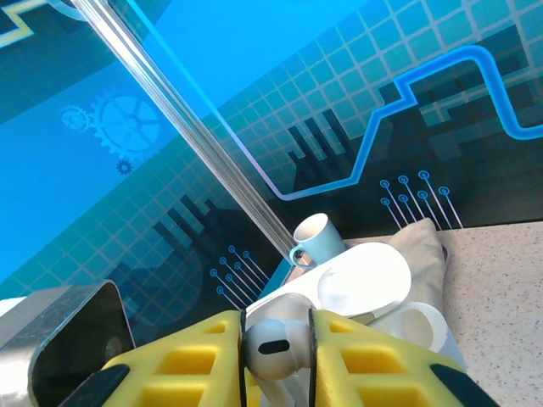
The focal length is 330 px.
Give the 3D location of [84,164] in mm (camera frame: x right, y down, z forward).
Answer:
(-354, -81, 621)

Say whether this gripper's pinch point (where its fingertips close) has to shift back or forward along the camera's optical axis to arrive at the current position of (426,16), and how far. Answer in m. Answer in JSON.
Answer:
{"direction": "forward", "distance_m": 0.318}

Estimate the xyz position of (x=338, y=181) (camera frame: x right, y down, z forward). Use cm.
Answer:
(13.2, -5.2, 67.0)

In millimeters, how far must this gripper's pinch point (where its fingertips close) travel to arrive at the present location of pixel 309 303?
20

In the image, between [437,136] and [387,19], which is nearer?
[387,19]

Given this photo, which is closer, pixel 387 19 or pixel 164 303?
pixel 387 19

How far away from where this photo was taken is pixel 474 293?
18.64 inches

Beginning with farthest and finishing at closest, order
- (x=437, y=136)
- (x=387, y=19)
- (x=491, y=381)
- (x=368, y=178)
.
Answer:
(x=368, y=178)
(x=437, y=136)
(x=387, y=19)
(x=491, y=381)

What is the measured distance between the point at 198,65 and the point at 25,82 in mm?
305

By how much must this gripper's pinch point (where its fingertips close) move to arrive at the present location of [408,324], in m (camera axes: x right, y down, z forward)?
(0.039, 0.000, 0.004)

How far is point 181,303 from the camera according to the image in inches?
27.47

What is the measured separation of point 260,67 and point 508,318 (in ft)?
1.748

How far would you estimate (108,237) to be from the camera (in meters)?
0.627

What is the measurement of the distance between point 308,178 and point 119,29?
1.612ft

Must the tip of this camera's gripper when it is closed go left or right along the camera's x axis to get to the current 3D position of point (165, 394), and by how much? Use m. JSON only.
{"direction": "left", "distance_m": 0.020}

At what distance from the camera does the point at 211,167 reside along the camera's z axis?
78.9 cm

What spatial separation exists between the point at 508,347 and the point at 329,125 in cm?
41.4

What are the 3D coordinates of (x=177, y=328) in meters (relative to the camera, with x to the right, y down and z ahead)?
(-0.197, 0.252, 0.685)

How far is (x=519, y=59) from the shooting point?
0.391 metres

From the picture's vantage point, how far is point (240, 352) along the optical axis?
0.241ft

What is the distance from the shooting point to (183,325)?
2.278 ft

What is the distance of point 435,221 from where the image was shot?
61.0cm

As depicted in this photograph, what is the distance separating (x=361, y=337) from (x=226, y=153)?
74.5cm

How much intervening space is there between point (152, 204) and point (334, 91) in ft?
1.395

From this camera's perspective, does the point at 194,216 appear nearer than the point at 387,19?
No

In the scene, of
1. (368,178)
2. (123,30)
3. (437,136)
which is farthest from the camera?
(123,30)

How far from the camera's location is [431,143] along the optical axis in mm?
516
